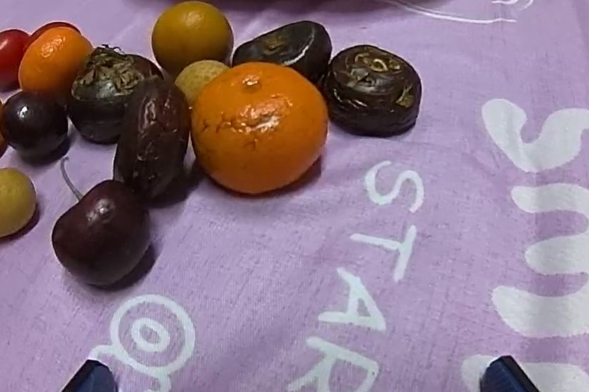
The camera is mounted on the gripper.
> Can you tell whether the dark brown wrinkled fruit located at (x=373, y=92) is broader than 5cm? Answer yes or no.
no
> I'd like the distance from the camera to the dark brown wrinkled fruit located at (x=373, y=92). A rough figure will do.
~15cm
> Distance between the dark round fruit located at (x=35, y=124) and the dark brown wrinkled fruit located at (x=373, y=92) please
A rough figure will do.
~13cm
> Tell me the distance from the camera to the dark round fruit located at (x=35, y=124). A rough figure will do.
~14cm
